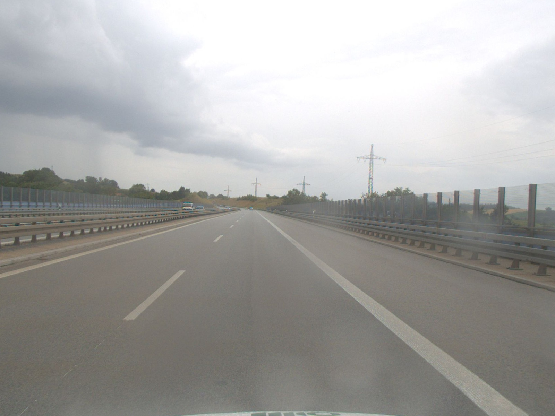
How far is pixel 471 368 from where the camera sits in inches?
213

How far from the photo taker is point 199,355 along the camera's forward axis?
5.68 meters

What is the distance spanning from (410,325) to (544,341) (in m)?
1.58

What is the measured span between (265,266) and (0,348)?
8911 millimetres

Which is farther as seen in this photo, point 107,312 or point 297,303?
point 297,303

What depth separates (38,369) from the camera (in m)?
5.14

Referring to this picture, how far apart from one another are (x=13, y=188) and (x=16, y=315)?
157ft

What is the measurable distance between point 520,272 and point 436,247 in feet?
26.4

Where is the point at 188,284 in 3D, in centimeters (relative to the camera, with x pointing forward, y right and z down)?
(1102, -176, 143)

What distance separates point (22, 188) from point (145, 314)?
50.3 metres

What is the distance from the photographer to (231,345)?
20.3 ft

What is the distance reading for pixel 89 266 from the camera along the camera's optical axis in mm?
13852

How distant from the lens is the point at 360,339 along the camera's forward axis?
21.5ft

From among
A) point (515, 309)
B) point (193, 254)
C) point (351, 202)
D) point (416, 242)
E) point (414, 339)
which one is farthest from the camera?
point (351, 202)

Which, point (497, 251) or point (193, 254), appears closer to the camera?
point (497, 251)

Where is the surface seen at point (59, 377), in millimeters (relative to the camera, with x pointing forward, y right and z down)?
(4920, -1924, 1431)

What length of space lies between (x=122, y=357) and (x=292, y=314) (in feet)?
9.97

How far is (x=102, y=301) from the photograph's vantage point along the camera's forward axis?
347 inches

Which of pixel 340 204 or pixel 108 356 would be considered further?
pixel 340 204

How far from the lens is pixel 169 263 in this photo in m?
15.1

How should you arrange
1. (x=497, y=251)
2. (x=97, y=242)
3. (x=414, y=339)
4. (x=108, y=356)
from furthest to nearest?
(x=97, y=242), (x=497, y=251), (x=414, y=339), (x=108, y=356)

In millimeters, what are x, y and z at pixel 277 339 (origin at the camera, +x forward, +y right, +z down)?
(6466, 1, 1448)

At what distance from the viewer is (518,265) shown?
47.6 feet
